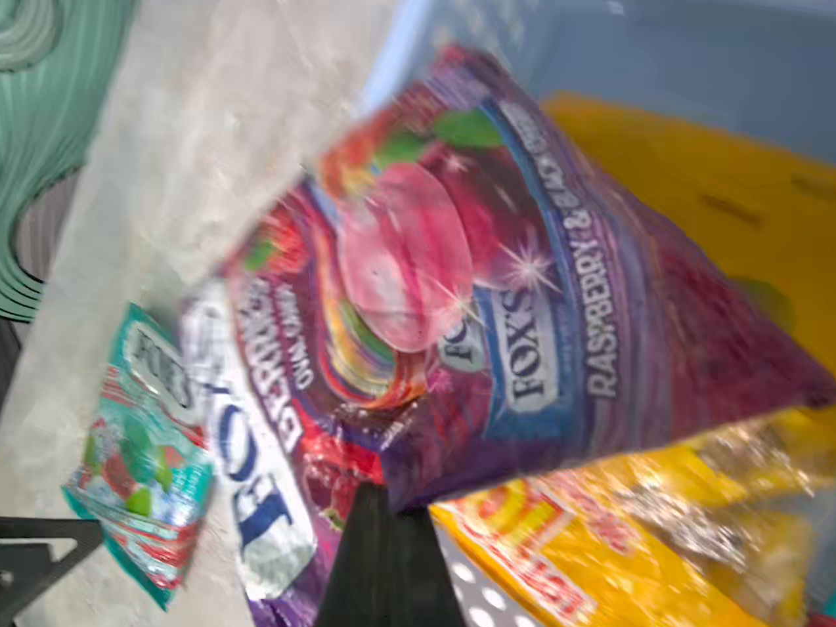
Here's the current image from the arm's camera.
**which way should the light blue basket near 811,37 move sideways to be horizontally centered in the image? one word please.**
left

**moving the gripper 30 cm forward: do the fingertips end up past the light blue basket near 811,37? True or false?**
true

